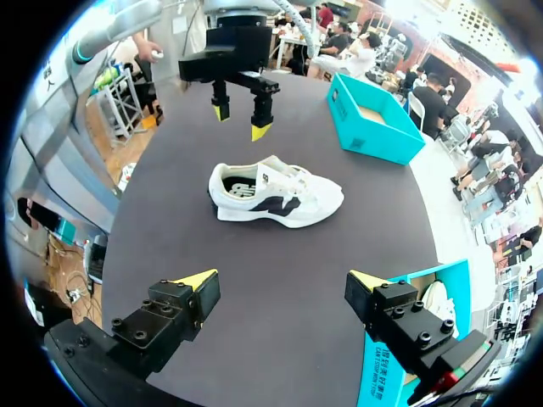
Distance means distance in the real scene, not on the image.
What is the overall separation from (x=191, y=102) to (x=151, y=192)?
0.427 m

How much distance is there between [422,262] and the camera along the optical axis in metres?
0.402

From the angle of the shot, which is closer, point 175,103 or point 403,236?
point 403,236

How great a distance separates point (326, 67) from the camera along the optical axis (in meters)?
1.722

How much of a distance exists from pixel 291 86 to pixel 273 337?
0.931 metres

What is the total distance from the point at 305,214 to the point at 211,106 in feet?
1.755

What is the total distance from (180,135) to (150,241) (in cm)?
34.1

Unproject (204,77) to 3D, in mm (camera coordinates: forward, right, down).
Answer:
(138, -84, -139)

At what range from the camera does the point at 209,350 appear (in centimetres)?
24.5

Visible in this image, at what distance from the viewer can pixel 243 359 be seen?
250 millimetres

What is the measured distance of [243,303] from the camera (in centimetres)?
30.5

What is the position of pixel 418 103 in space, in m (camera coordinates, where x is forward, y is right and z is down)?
(1.251, 1.449, -1.135)

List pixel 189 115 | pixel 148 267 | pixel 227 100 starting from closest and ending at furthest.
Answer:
pixel 227 100, pixel 148 267, pixel 189 115

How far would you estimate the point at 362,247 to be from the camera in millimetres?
397

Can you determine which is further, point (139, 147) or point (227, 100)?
point (139, 147)

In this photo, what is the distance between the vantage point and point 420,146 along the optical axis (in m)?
0.468

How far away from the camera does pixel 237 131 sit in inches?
19.75

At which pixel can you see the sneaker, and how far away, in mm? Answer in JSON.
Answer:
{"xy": [271, 195], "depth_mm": 319}
